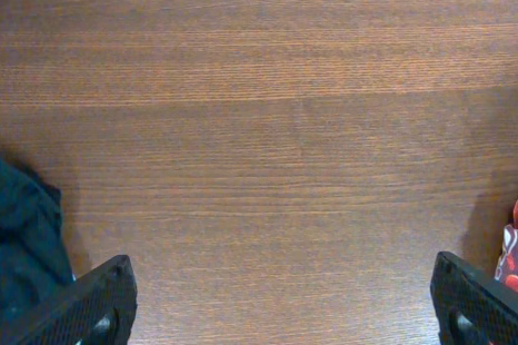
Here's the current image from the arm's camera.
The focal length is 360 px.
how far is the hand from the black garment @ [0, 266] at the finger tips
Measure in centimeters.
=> about 30.9 cm
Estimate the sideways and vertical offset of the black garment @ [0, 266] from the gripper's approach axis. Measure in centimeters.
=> left by 23.2 cm, down by 14.4 cm
